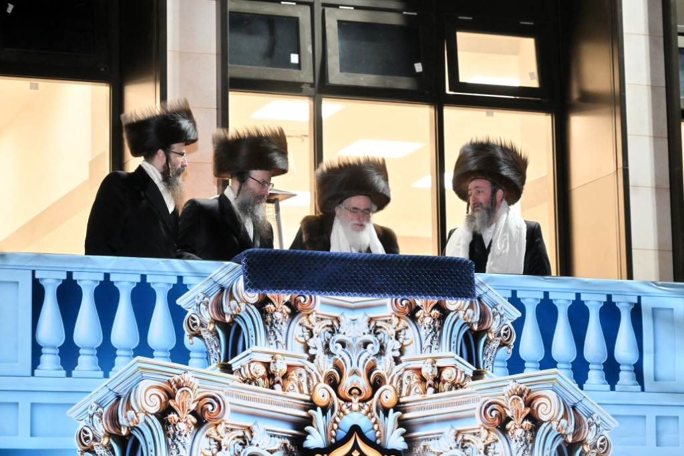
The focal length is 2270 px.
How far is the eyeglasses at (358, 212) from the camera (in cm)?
1135.0
